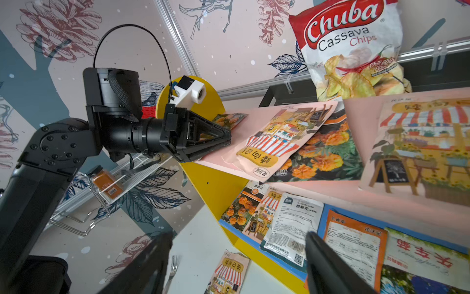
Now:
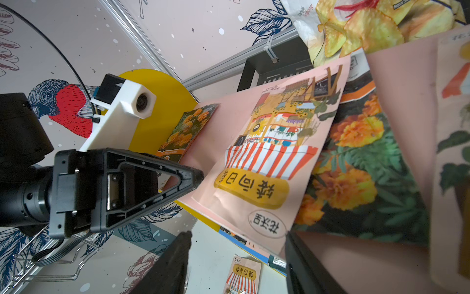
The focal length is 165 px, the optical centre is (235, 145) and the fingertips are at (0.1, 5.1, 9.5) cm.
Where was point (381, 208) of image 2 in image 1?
[345, 168]
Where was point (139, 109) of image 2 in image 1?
[198, 97]
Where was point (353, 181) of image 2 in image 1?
[332, 159]
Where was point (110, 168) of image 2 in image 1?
[189, 119]
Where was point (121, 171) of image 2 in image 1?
[194, 122]
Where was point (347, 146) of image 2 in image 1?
[329, 145]
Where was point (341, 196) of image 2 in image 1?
[326, 165]
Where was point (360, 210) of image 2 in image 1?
[335, 170]
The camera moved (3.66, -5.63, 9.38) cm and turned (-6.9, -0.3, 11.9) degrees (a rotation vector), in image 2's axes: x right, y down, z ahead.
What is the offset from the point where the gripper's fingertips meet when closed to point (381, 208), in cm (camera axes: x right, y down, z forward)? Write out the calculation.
In image 1: (345, 168)
Lens distortion: small
Without the rotation = (345, 168) rotated by (6.9, 0.3, -11.9) degrees = (346, 125)
Shift in y = 125 - 208 = -83 px
Pixels from centre = 125 - 145 = -20 px
Depth = (focal length × move down - pixels from centre × move ahead) / shift = (165 × (-5.63) - (-20) × 9.38) / (-83) = (-928.95 - (-187.6)) / (-83) = -741.35 / (-83) = 8.9 cm
Right of the camera ≈ 7.9 cm
Down from the camera ≈ 3.2 cm
From the fingertips = (right, down, depth) - fingertips = (7.9, 3.2, 8.9) - (0.1, 5.1, 9.5) = (7.8, -1.9, -0.6) cm
Would closing now pinch that exact spot? no
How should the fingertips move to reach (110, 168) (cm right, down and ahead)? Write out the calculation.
In image 1: (189, 119)
Lens distortion: small
Without the rotation = (189, 119) rotated by (6.9, 0.3, -11.9) degrees = (182, 109)
Shift in x = 182 - 110 = 72 px
Pixels from centre = 182 - 235 = -53 px
Depth = (focal length × move right - pixels from centre × move ahead) / shift = (165 × 3.66 - (-53) × 9.38) / 72 = (603.9 - (-497.14)) / 72 = 1101.04 / 72 = 15.3 cm
Right of the camera ≈ -11.7 cm
Down from the camera ≈ 2.0 cm
From the fingertips = (right, down, depth) - fingertips = (-11.7, 2.0, 15.3) - (0.1, 5.1, 9.5) = (-11.8, -3.1, 5.8) cm
Would closing now pinch that exact spot? no
